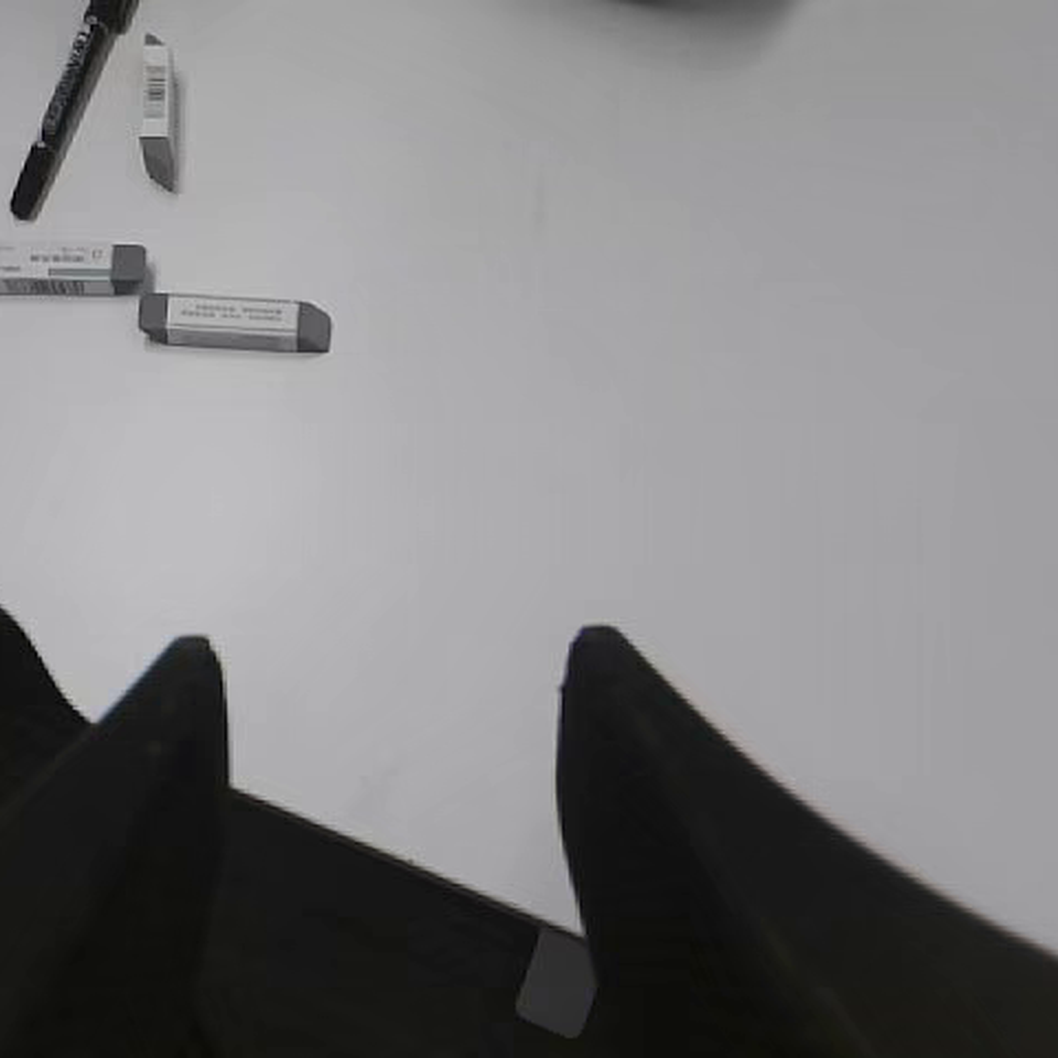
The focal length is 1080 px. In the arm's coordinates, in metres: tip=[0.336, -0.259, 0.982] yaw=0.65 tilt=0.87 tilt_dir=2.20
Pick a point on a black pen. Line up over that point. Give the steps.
Black pen: pixel (58, 133)
Going straight down, the gripper lands at: (360, 970)
Gap right in the picture ~ -0.115 m
Gap up in the picture ~ 0.262 m
Picture right, in the arm's axes = (cos(yaw), sin(yaw)) = (cos(0.65), sin(0.65)) = (0.796, 0.605)
Picture up, in the arm's axes = (-sin(yaw), cos(yaw)) = (-0.605, 0.796)
Move = gap right * picture right + gap up * picture up = -0.115 * (0.796, 0.605) + 0.262 * (-0.605, 0.796) = (-0.250, 0.139) m
Target = tip + move = (0.336, -0.259) + (-0.250, 0.139) = (0.086, -0.120) m
Length of the move = sqrt((-0.250)**2 + 0.139**2) = 0.286 m
Lined up before moving (within 0.02 m)? 0.286 >= 0.02, so no
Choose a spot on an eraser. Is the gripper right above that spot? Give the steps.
Eraser: pixel (203, 320)
Going straight down, the gripper lands at: (360, 970)
Gap right in the picture ~ -0.057 m
Gap up in the picture ~ 0.179 m
Picture right, in the arm's axes = (cos(yaw), sin(yaw)) = (cos(0.65), sin(0.65)) = (0.796, 0.605)
Picture up, in the arm's axes = (-sin(yaw), cos(yaw)) = (-0.605, 0.796)
Move = gap right * picture right + gap up * picture up = -0.057 * (0.796, 0.605) + 0.179 * (-0.605, 0.796) = (-0.154, 0.108) m
Target = tip + move = (0.336, -0.259) + (-0.154, 0.108) = (0.182, -0.151) m
Length of the move = sqrt((-0.154)**2 + 0.108**2) = 0.188 m
Lined up (within 0.02 m)? 0.188 >= 0.02, so no
